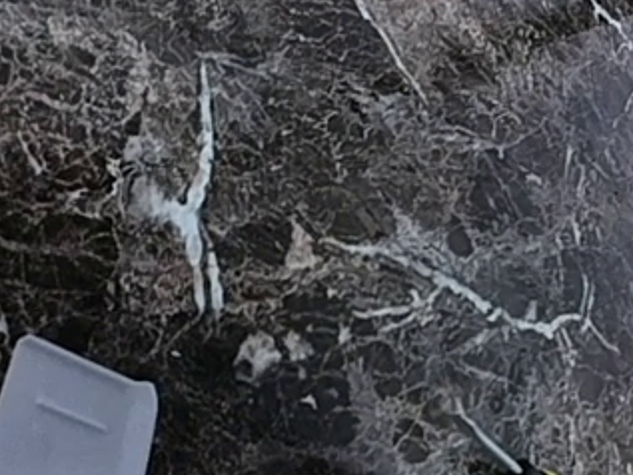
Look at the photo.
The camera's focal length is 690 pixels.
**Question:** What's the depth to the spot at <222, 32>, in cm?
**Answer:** 20.0 centimetres.

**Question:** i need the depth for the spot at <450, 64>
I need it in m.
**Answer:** 0.287 metres.

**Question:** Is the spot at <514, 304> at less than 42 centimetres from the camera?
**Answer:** Yep.

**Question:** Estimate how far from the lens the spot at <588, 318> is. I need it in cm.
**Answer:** 33.5 centimetres.

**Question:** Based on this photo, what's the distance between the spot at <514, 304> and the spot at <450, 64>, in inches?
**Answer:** 4.2 inches.

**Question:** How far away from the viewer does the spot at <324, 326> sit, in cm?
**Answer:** 20.6 centimetres.

